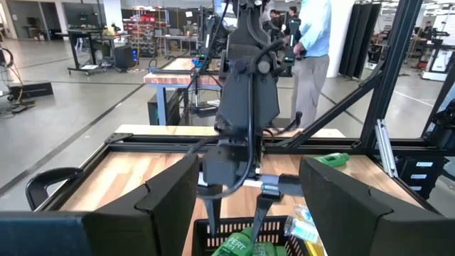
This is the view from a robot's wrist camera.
(1) To get the tool pointing straight at the black basket at (207,242), which way do I go and by how much? No need to be exact.
Solution: Depth aside, aligning with the black basket at (207,242) needs a move of 44 millimeters to the left and 234 millimeters down.
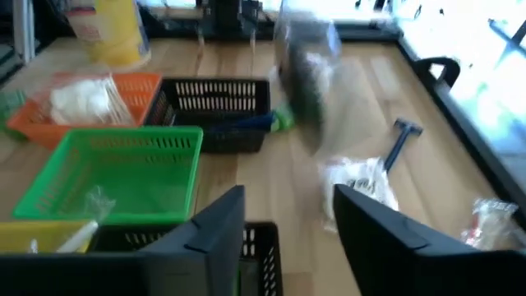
(2) To get the tool pointing straight at the orange basket at (137,85), which way do I go and by how much? No need to be exact.
Solution: Depth aside, aligning with the orange basket at (137,85) needs a move of 200 millimeters to the left and 6 millimeters up.
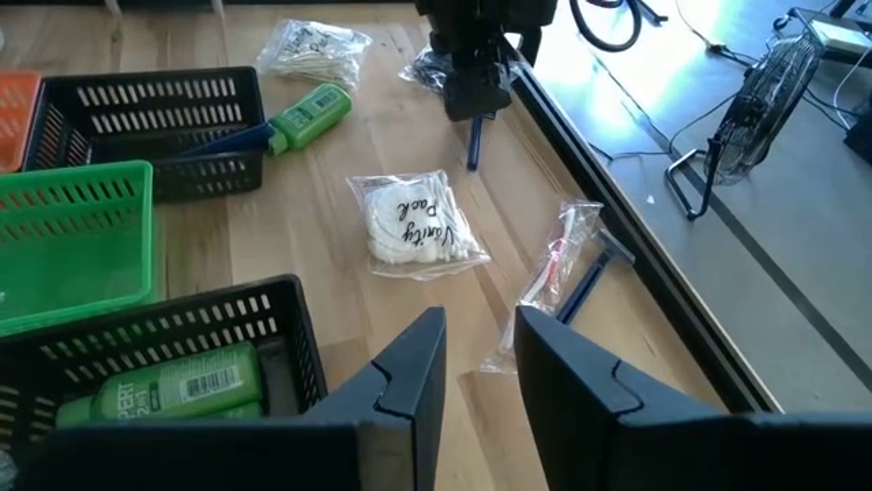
(3) To get the tool pointing straight at the small green bottle at (316,113), which way do I go and by how much? No need to be exact.
Solution: Depth aside, aligning with the small green bottle at (316,113) needs a move of 130 millimeters to the left and 26 millimeters up.
